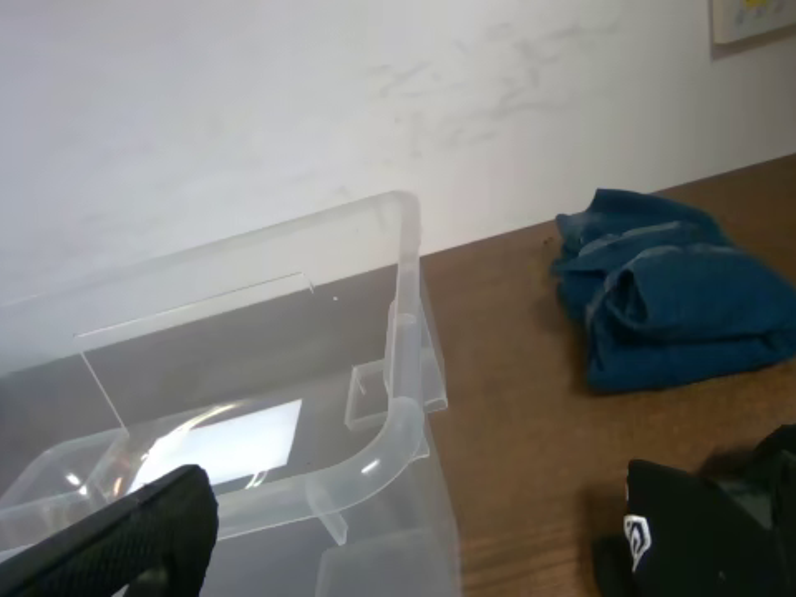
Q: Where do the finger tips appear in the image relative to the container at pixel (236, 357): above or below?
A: below
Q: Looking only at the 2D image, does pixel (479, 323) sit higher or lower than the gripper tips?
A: higher
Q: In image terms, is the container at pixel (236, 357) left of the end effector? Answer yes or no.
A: yes
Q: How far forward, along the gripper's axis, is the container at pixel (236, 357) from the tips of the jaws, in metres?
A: ~0.318 m
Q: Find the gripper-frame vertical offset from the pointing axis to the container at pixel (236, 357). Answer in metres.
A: 0.164 m down
